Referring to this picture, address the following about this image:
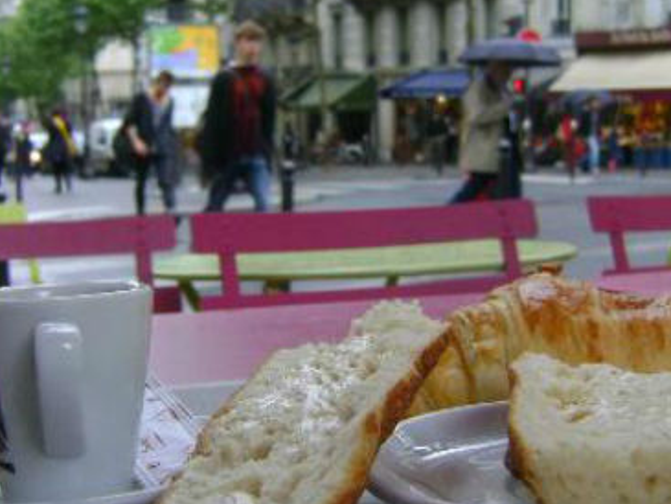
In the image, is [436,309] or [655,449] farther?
[436,309]

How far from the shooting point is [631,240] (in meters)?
12.4

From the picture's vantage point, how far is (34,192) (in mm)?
30334

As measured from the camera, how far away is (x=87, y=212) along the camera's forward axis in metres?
20.6

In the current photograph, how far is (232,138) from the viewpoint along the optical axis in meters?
9.22

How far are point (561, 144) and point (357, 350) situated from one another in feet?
109

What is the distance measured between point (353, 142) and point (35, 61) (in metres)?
28.6

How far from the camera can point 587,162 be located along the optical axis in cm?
3173

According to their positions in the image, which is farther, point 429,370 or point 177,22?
point 177,22

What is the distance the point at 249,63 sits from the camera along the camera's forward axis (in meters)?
9.14

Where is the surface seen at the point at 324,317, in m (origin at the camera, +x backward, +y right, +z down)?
(-2.12, -0.02, 0.11)

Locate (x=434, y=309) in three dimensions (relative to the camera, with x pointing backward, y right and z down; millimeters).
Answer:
(-2139, 165, 96)

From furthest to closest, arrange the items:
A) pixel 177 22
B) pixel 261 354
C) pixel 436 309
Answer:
pixel 177 22, pixel 436 309, pixel 261 354

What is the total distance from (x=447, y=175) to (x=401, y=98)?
8.26 meters

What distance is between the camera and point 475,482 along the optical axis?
841 mm

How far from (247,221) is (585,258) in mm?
8190

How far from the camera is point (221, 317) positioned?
2105 mm

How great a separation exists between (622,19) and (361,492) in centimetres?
3509

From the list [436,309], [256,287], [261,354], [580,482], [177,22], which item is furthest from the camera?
[177,22]

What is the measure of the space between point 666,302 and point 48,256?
255 centimetres

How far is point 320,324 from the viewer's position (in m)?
2.01

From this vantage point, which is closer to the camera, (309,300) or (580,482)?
(580,482)

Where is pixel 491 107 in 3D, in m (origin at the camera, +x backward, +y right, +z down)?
(-10.01, 1.21, -1.12)
